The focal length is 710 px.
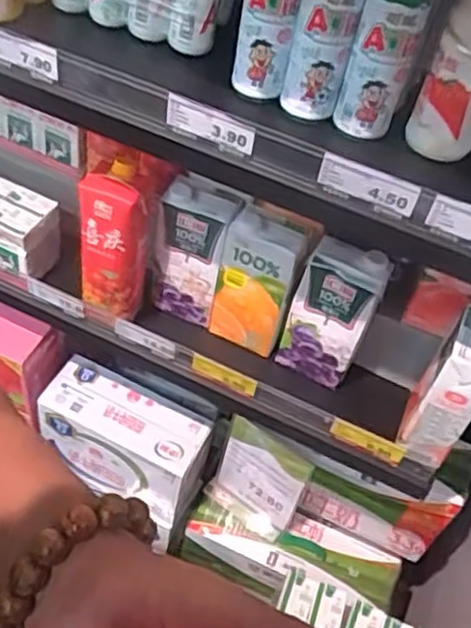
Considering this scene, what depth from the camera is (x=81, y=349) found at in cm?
115.3

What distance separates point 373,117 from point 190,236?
28.2cm

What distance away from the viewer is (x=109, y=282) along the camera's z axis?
0.891 metres

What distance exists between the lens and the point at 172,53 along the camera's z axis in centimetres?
78.4

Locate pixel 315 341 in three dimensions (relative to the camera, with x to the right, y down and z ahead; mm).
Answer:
(99, 37, 900)

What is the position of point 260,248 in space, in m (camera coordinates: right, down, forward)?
(0.027, -0.076, 0.848)

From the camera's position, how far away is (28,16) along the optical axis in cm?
82.2

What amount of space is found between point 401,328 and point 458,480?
0.976ft

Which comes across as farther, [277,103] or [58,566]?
[277,103]

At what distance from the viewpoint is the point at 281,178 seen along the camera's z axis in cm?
67.5

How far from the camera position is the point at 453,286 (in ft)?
2.768

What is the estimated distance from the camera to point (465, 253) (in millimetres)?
647

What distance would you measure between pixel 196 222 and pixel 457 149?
0.313m

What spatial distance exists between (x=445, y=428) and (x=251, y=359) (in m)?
0.279

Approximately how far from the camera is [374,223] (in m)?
0.665

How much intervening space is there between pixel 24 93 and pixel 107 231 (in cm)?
18.0

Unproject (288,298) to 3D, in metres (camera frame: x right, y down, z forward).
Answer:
(0.063, -0.017, 0.882)

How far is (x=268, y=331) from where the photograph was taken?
0.930 meters

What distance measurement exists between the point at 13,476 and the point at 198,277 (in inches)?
24.45
